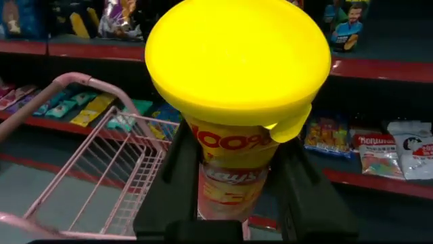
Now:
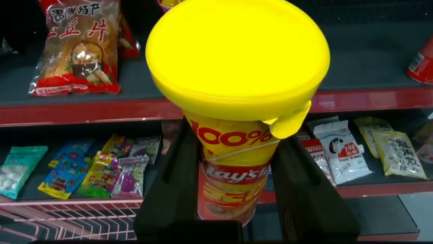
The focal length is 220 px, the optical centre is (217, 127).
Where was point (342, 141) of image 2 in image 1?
[419, 141]
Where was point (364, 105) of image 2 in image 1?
out of view
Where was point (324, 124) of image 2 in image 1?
[401, 122]
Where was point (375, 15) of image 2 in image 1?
out of view
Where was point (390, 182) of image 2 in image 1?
out of view
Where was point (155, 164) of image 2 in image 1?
hidden
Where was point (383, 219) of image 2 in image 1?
out of view
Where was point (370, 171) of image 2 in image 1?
out of view
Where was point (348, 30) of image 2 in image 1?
out of view
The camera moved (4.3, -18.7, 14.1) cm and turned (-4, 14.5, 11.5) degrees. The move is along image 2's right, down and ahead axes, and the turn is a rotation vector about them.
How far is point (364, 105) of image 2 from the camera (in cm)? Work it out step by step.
In image 1: out of view, so can't triangulate
Depth by eye ~ 42.7 cm
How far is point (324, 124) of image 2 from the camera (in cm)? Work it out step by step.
In image 1: (401, 122)
Lens distortion: small
Without the rotation = (401, 122) rotated by (4, -14.5, -11.5) degrees = (318, 82)
Shift in y = 82 - 124 = -42 px
Pixels from centre = 82 - 127 = -45 px
Depth = (focal length * move down - pixels from centre * move ahead) / shift = (220 * (-18.7) - (-45) * 14.1) / (-42) = (-4114 - (-634.5)) / (-42) = -3479.5 / (-42) = 82.8 cm
